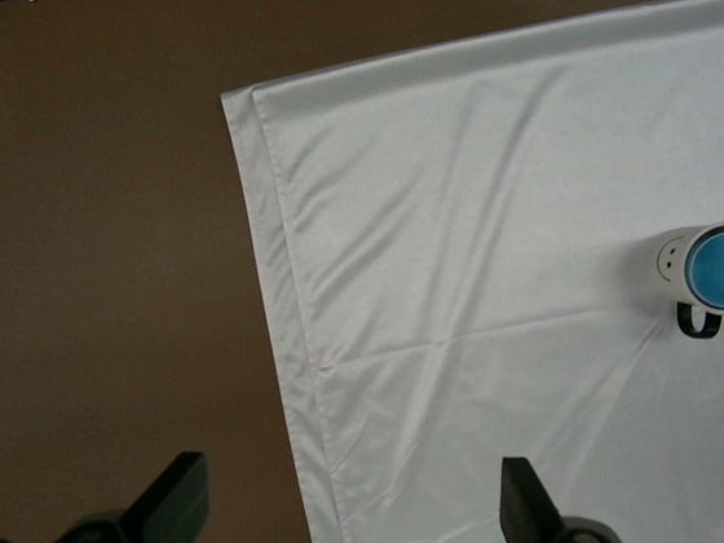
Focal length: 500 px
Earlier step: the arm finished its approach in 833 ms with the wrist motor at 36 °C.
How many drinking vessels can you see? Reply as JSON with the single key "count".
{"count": 1}

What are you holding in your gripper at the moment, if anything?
I'm not holding anything; my gripper is open and empty.

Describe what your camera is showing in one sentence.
A creased white cloth covers part of a brown surface, with a white mug that has a blue inside and a black handle lying on its side at the right edge, and two dark gripper fingers at the bottom.

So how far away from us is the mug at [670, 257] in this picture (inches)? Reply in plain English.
That's 20.3 inches.

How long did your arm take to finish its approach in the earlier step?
The approach took 833 ms.

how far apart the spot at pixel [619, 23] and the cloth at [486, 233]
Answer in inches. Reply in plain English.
About 10.8 inches, straight-line.

